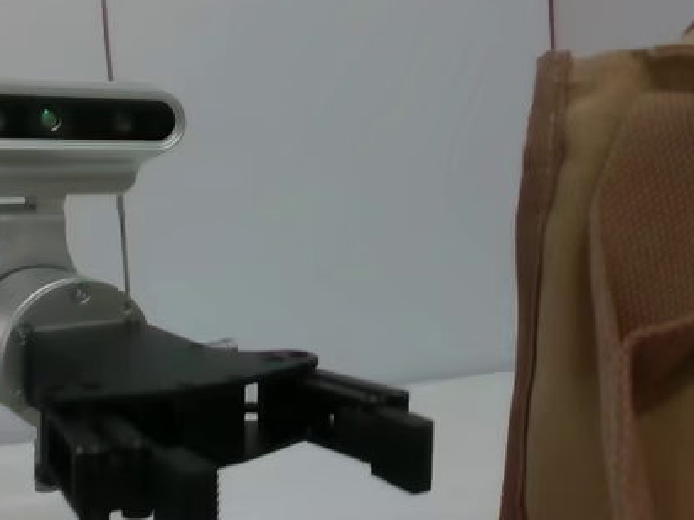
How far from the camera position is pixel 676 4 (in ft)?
2.630

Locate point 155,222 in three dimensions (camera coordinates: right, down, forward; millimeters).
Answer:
(-156, -30, 825)

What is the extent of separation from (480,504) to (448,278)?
36.4cm

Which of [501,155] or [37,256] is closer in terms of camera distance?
[37,256]

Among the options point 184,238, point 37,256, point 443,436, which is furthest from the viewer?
point 184,238

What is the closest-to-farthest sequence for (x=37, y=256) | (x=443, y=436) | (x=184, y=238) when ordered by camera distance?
(x=37, y=256) < (x=443, y=436) < (x=184, y=238)

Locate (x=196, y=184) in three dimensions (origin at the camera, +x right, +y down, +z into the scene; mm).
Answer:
(-124, -63, 834)

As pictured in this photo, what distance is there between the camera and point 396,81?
0.892 meters

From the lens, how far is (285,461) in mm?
682

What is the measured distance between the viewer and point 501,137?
93.4 centimetres

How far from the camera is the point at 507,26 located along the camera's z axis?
0.926m

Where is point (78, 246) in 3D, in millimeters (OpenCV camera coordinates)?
(-214, -11, 803)

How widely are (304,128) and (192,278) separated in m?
0.159

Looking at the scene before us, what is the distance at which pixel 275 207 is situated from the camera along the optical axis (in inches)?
33.91

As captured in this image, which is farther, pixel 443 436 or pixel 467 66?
pixel 467 66

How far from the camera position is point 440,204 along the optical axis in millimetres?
919

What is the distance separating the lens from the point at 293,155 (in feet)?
2.833

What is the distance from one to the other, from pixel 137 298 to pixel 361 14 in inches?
12.15

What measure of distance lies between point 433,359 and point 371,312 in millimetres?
77

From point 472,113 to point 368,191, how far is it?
4.80 inches

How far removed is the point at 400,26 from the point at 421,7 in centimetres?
2.7

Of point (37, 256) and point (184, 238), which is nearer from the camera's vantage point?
point (37, 256)

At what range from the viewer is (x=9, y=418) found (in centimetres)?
78.1
